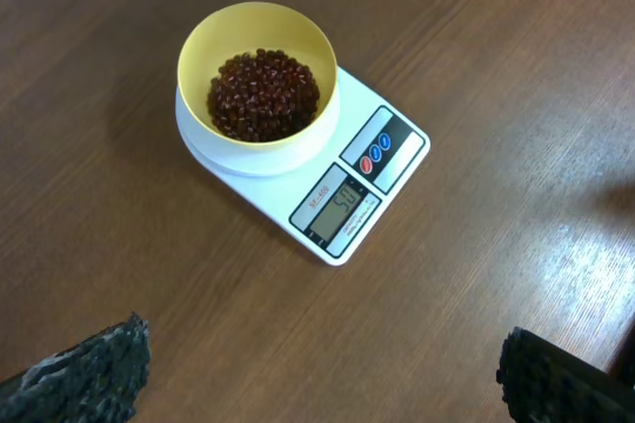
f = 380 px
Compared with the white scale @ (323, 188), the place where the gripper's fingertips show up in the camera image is lower.
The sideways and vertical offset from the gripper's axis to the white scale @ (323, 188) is 0.2 in to the left and 2.3 in down.
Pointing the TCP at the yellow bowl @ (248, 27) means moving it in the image up.
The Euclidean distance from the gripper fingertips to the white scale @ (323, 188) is 9.8 in.
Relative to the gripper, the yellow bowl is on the left.
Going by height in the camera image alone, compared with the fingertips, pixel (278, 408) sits lower.
